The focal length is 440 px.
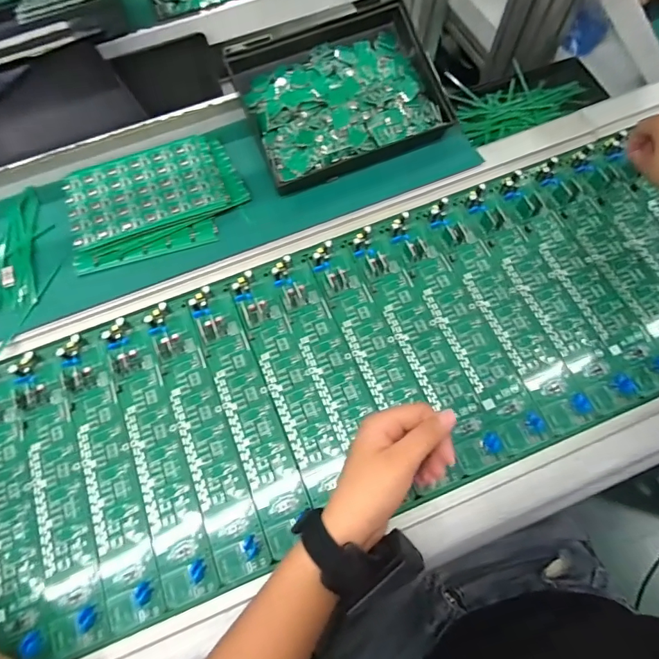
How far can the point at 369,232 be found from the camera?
0.496 metres

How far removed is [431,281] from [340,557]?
30.2 cm

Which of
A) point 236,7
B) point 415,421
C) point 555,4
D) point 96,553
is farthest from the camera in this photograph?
point 555,4

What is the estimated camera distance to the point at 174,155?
20.13 inches

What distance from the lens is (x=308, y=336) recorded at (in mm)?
459

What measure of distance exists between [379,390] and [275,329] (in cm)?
12.6

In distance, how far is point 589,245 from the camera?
50.7 centimetres

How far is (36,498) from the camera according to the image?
39.6 centimetres

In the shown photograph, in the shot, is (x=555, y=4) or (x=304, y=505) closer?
(x=304, y=505)

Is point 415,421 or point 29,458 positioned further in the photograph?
point 29,458

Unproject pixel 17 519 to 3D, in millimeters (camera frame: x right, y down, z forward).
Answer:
(-290, 176, 390)

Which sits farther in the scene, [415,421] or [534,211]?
[534,211]

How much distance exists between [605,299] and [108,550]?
21.76 inches

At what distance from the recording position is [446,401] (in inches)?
17.20

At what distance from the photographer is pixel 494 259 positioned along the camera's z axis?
49.8 centimetres

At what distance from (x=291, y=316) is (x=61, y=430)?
258 millimetres

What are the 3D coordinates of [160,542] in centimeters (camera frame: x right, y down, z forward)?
(-15.2, 19.1, 38.4)

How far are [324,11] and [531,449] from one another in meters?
0.660

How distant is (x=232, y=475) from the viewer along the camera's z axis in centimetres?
40.7

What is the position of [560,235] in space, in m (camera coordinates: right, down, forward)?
(0.262, -0.107, 0.513)

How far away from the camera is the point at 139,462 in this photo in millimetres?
409

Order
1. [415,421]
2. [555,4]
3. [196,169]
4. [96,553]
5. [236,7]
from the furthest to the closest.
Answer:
[555,4] → [236,7] → [196,169] → [96,553] → [415,421]

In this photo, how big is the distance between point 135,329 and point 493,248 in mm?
405
